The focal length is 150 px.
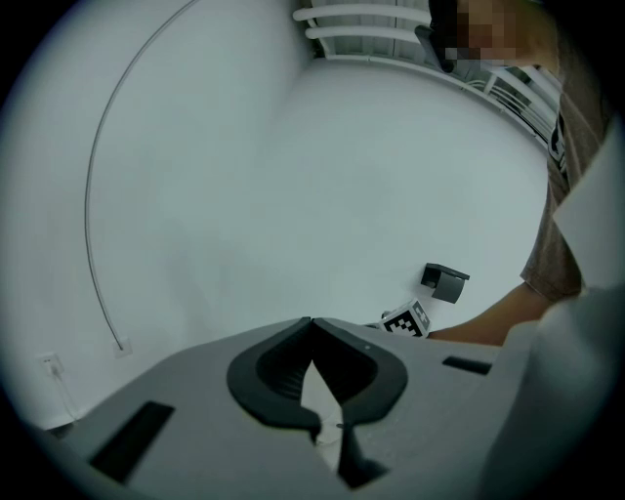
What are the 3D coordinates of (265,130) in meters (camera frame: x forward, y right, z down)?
(0.800, -0.316, -0.786)

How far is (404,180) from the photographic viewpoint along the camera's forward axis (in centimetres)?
60.9

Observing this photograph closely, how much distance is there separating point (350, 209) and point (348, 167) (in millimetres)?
228

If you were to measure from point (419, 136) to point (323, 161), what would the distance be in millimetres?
573

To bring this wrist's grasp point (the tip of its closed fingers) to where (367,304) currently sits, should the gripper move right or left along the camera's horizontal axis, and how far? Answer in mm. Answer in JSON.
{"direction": "right", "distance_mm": 239}

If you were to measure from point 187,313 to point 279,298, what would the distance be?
20.51 inches

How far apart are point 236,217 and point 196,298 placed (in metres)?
0.518

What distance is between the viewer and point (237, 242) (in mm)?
803

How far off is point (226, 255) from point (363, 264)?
0.776 meters

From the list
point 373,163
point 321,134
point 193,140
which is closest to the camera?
point 193,140

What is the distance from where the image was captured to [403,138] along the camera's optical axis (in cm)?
61.4

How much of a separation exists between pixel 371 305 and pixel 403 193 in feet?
1.772

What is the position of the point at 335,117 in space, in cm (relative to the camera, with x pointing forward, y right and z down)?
(71.4, 13.7, -79.4)

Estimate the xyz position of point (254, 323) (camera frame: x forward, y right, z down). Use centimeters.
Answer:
(74.7, -32.9, 42.6)

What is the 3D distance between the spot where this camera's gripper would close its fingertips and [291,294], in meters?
0.631

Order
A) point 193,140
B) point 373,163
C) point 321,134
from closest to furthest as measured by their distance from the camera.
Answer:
1. point 193,140
2. point 373,163
3. point 321,134

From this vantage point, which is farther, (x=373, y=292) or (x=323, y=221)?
(x=323, y=221)

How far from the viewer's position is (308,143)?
2.434ft

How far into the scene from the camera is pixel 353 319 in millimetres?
627

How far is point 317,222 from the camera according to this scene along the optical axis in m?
0.698

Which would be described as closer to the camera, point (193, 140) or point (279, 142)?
point (193, 140)

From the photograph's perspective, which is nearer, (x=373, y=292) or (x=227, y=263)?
(x=373, y=292)

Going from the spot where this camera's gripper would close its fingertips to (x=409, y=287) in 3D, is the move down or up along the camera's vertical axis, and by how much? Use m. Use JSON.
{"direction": "down", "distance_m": 0.122}

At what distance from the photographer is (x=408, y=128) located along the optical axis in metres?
0.608

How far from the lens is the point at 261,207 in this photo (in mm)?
780

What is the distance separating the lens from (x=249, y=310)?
0.759m

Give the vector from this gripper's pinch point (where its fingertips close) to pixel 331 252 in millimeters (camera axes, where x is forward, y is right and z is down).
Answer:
(564, 79, -35)
